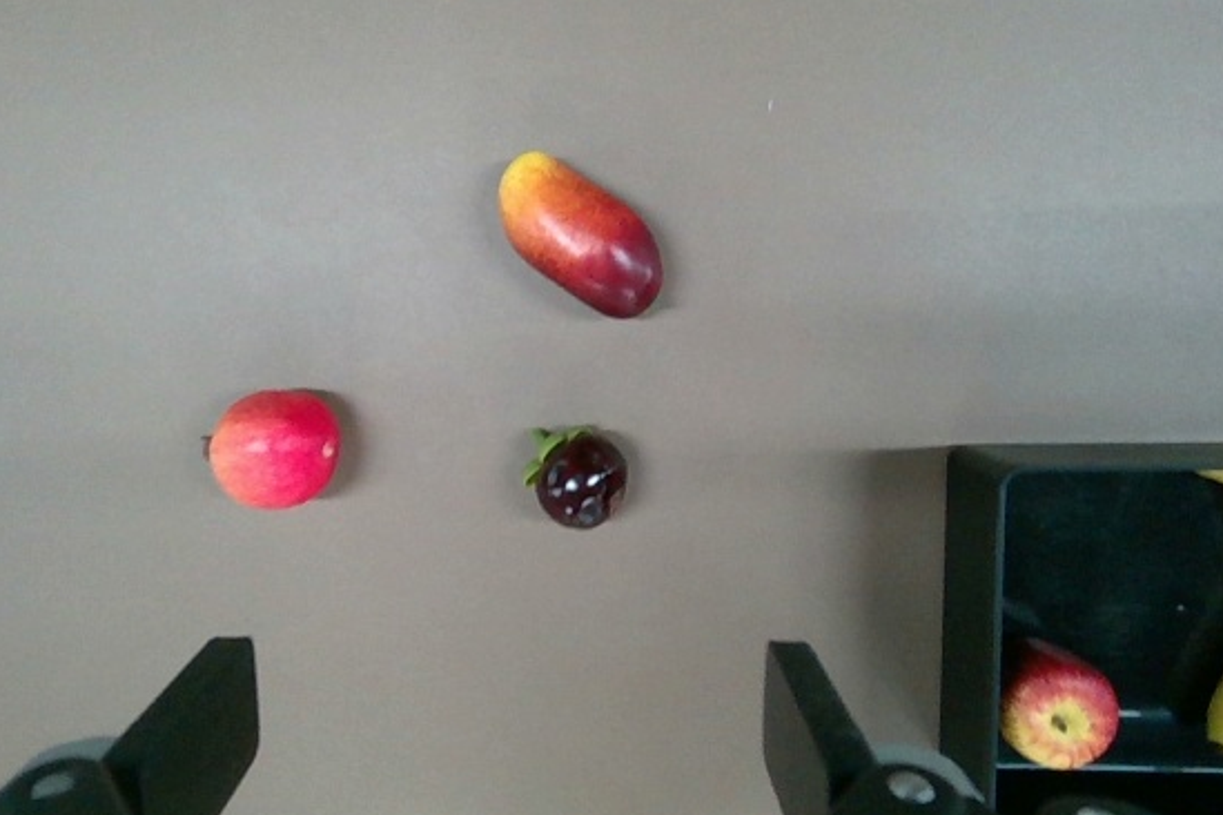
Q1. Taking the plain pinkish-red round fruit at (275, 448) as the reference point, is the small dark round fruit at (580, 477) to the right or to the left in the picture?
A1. right

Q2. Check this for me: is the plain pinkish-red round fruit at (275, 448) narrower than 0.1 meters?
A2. yes

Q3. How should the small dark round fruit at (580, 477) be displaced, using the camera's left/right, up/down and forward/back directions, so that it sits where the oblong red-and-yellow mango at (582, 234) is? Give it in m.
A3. right by 0.001 meters, up by 0.147 meters, back by 0.020 meters

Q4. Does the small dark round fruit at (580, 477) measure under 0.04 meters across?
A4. no

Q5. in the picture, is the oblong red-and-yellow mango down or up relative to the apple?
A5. up

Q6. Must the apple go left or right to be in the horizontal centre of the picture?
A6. left

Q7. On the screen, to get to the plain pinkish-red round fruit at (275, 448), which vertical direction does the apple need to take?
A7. up

